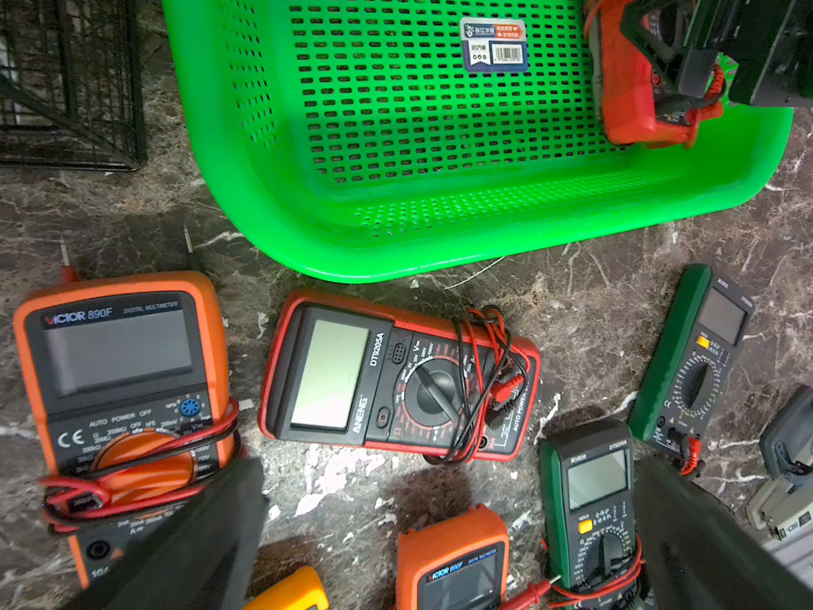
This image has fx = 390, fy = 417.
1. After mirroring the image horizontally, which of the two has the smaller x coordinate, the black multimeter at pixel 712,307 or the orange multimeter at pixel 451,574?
the black multimeter
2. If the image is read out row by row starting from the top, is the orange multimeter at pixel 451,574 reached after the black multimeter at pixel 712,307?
yes
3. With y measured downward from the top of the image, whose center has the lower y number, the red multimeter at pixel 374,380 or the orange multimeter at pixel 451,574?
the red multimeter
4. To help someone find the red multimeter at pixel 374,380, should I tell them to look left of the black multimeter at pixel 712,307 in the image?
yes
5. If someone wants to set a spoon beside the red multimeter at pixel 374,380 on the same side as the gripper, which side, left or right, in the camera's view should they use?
right
